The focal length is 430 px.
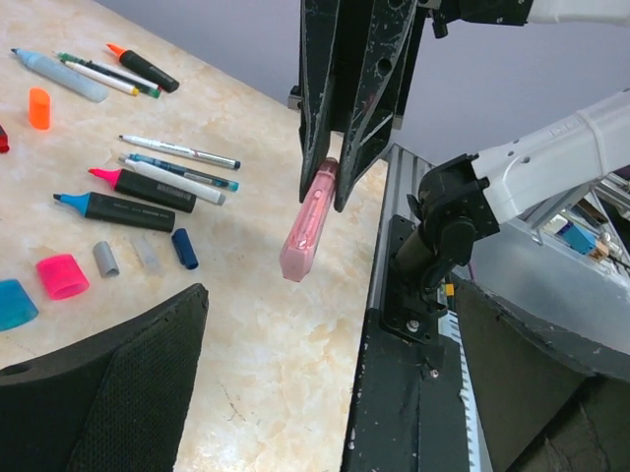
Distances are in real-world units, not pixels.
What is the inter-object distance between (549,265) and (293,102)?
592 mm

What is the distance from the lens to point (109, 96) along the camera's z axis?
0.506 meters

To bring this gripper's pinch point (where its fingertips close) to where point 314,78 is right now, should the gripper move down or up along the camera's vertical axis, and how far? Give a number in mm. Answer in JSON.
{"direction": "up", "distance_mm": 106}

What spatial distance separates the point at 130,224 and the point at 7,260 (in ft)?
0.311

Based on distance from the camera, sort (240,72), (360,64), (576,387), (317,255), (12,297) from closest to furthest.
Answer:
(576,387) < (360,64) < (12,297) < (317,255) < (240,72)

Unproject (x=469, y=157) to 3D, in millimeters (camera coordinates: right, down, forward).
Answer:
(161, -82, 436)

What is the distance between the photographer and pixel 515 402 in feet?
0.317

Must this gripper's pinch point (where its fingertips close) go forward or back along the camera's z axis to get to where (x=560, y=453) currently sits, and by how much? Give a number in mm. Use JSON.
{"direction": "back", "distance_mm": 72}

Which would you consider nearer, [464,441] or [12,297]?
[12,297]

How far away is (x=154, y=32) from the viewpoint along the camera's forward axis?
2.330 ft

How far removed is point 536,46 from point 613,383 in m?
0.688

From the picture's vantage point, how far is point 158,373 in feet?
0.346

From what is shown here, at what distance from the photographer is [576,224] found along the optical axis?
79.8cm

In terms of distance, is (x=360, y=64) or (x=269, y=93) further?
(x=269, y=93)

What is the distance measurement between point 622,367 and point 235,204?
0.431 m

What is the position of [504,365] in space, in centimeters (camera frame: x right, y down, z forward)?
(4.7, 3.2, 10.2)

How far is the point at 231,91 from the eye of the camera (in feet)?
2.091

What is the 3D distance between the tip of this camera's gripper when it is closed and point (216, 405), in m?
0.216

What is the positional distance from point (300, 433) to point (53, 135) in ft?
1.206

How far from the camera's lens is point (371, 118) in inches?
9.96

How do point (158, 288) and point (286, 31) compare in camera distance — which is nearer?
point (158, 288)

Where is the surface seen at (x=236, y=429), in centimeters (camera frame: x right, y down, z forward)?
(-5.7, 14.2, 31.4)

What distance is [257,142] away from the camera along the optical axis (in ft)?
1.894

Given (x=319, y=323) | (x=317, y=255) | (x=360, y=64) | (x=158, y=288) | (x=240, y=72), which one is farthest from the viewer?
(x=240, y=72)

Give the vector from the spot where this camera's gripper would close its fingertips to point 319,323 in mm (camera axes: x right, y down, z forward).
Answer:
(-2, 65, 264)

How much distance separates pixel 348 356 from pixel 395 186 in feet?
1.091

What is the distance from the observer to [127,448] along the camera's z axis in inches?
3.56
